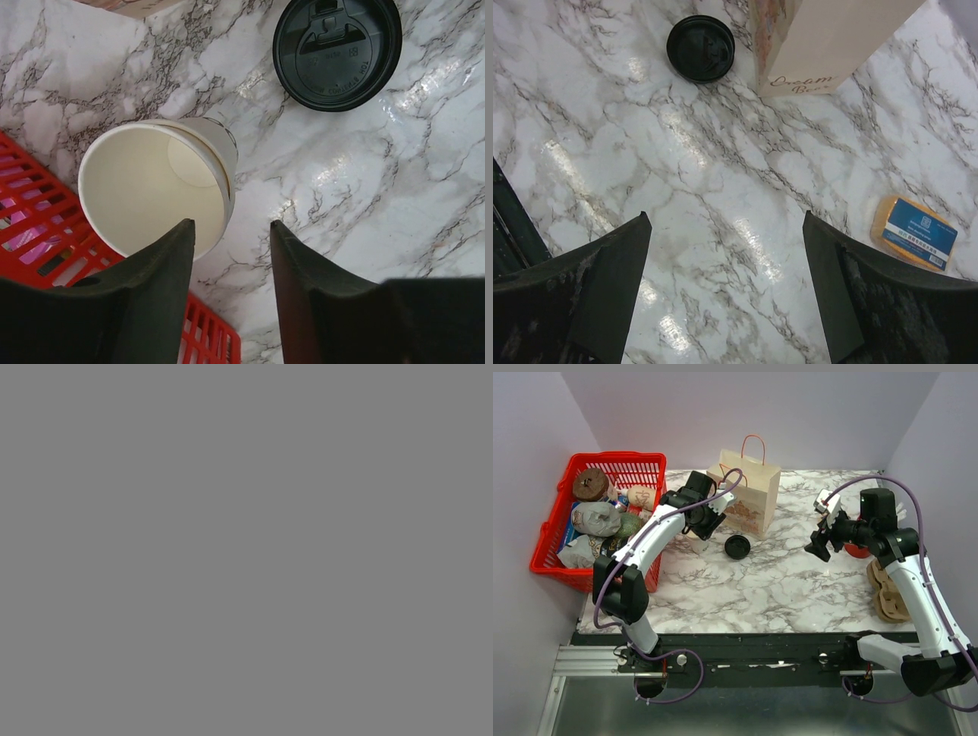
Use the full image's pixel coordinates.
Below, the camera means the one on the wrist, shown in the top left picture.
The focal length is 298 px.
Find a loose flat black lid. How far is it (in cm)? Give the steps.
Location: (338, 52)
Edges: (273, 56), (399, 56)
Size in pixels = 399 - 273 = 126 px
Physical size ≈ 9.3 cm
Distance = focal length · physical size / size in pixels = 298 · 9.3 / 126 = 22.0 cm
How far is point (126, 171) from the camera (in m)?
0.198
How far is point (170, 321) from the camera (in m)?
0.092
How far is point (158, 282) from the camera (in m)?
0.079
